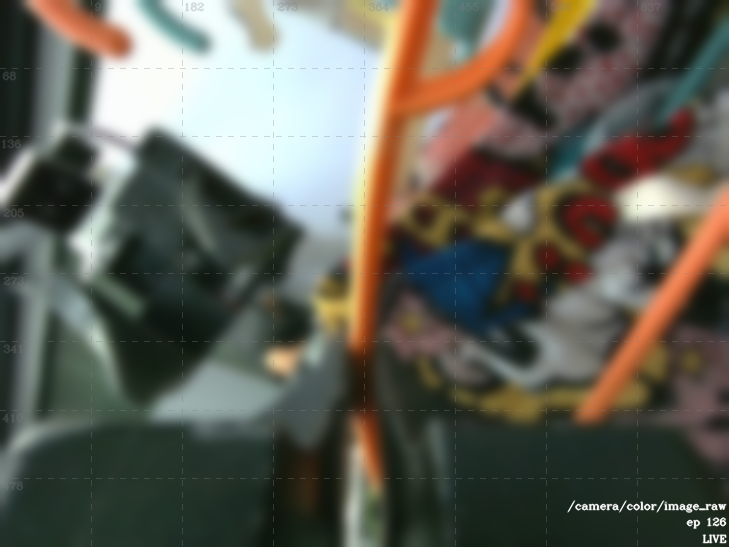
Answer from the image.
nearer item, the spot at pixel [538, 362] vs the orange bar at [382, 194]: orange bar at [382, 194]
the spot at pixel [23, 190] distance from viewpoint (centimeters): 24.7
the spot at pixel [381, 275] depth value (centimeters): 17.8
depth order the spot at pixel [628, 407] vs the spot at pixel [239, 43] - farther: spot at pixel [239, 43]
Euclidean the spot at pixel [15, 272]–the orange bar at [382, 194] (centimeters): 322.8
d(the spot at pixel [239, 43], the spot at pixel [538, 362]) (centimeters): 77.3
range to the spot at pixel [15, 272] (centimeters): 258.1
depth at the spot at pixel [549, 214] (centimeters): 14.9
